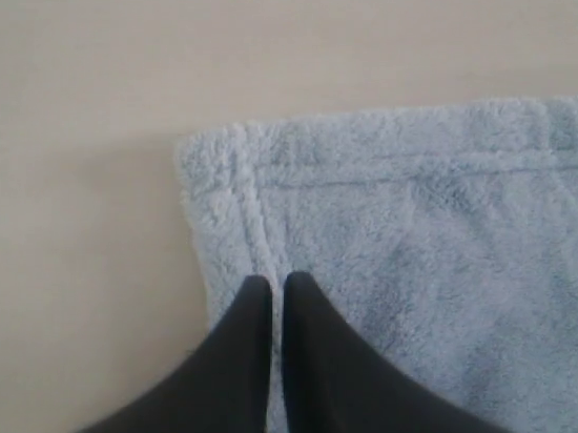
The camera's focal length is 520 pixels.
Question: What's the distance from my viewpoint to point (125, 185)?
Answer: 15.5 cm.

Question: Tell me how far into the scene point (415, 67) sits, measured from the camera.
Answer: 17.9 cm.

Question: Point (103, 26) — depth?
Answer: 16.2 cm.

